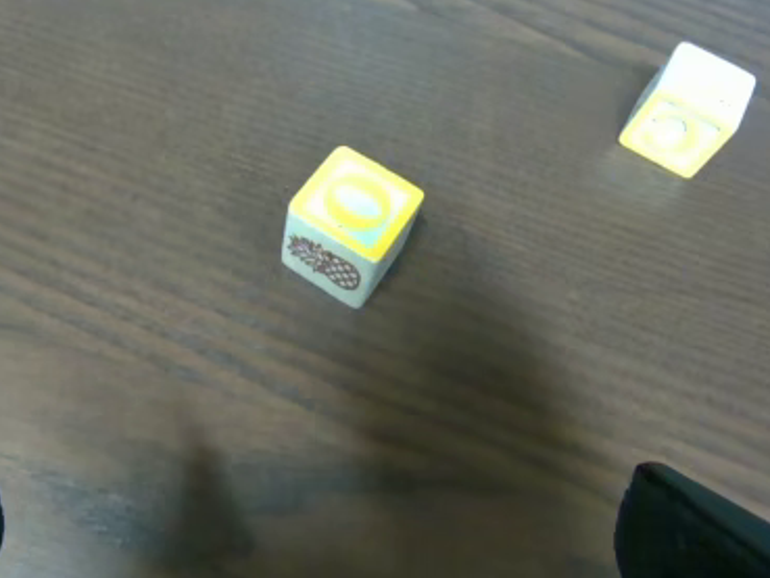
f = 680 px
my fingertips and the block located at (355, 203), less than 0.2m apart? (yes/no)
yes
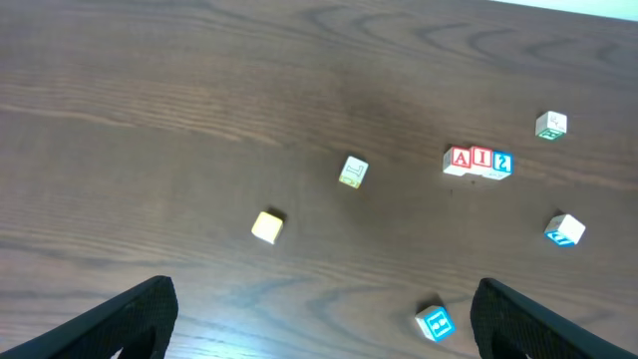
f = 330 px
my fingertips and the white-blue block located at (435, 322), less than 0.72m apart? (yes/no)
yes
